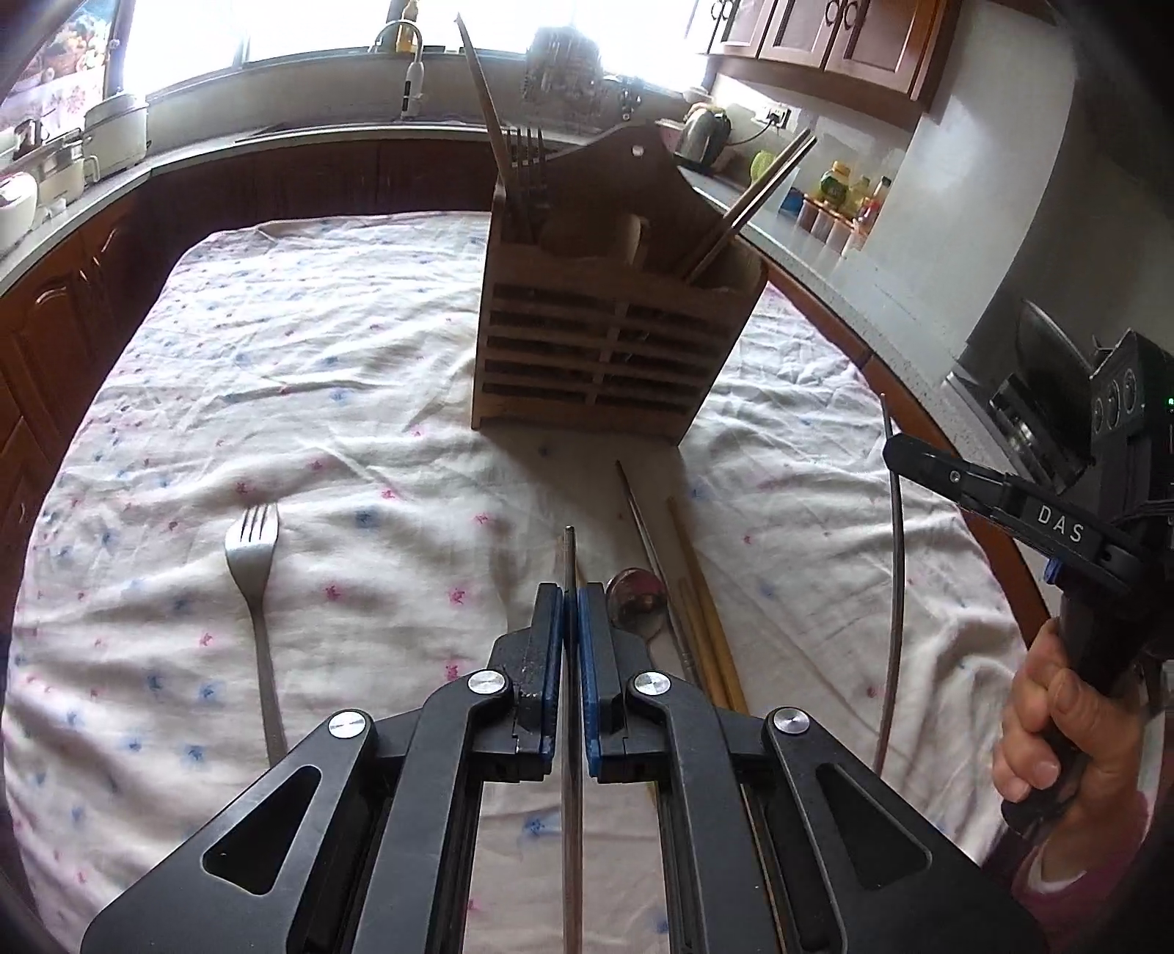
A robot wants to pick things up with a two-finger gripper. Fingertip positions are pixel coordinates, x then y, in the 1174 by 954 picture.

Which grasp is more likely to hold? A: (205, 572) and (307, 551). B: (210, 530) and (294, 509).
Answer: A

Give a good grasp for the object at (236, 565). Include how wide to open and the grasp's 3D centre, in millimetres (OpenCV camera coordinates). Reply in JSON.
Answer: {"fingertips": [[213, 575], [302, 549]], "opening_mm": 50, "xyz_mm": [-146, 38, 177]}

